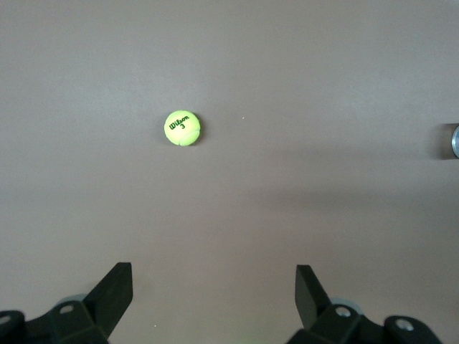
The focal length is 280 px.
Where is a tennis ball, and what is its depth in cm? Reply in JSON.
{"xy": [182, 127], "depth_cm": 52.0}
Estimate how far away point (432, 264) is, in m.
0.628
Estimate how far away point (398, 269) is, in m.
0.630
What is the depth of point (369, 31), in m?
0.540
